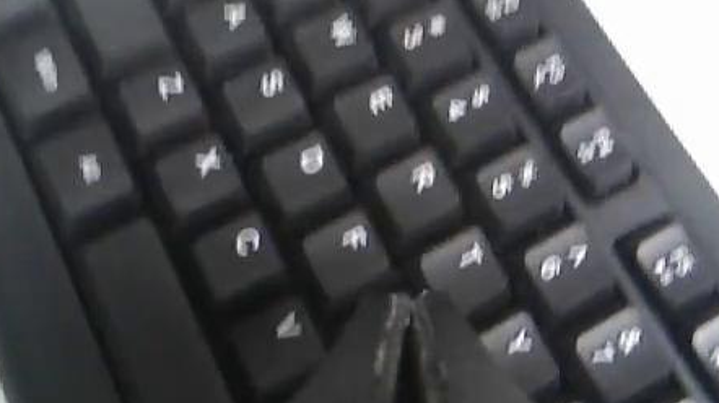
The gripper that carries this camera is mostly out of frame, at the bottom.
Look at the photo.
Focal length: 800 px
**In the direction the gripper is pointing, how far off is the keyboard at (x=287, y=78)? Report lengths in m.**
Estimated 0.066 m.

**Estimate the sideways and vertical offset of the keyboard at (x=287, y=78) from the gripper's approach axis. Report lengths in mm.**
Go 24 mm to the left and 32 mm up.

